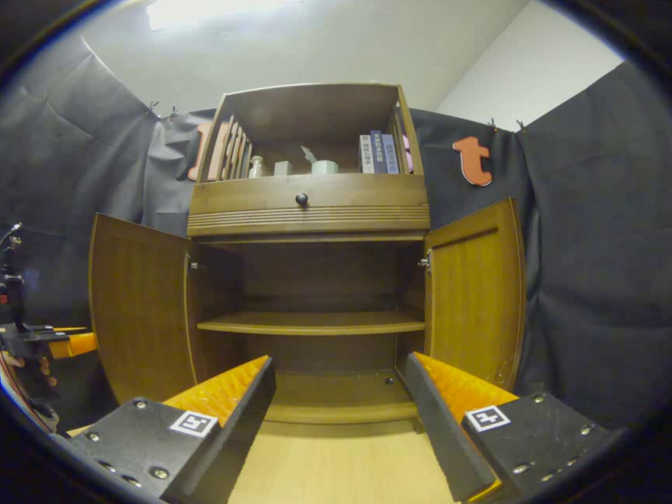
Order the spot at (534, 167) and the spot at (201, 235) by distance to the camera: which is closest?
spot at (201, 235)

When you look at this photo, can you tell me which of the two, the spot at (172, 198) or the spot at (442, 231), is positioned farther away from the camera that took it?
spot at (172, 198)

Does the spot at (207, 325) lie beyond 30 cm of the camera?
Yes.

